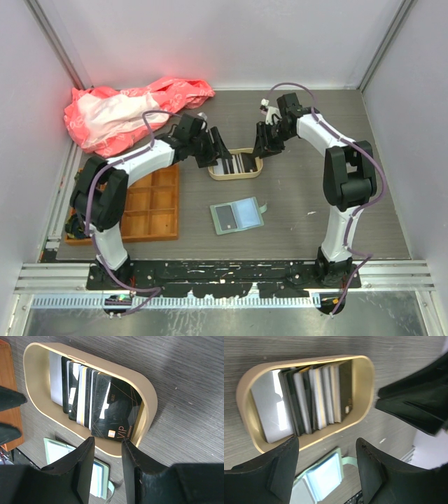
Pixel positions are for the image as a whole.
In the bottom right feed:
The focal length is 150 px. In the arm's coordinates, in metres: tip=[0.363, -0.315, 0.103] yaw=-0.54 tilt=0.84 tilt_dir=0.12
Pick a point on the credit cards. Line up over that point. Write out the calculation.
Credit cards: pixel (314, 399)
Spot straight below the gripper: (294, 420)
Offset right in the image ≈ 0.026 m
Offset up in the image ≈ 0.024 m
Image right, in the arm's axes = (cos(yaw), sin(yaw)) = (cos(-0.54), sin(-0.54)) = (0.858, -0.514)
Image up, in the arm's axes = (-sin(yaw), cos(yaw)) = (0.514, 0.858)
Move = offset right × image right + offset up × image up = 0.026 × (0.858, -0.514) + 0.024 × (0.514, 0.858) = (0.035, 0.007) m
Goal = tip + move = (0.363, -0.315) + (0.035, 0.007) = (0.398, -0.308) m
Distance to move = √(0.035² + 0.007²) = 0.036 m
Lined up to begin with (within 0.02 m)? 0.036 ≥ 0.02, so no
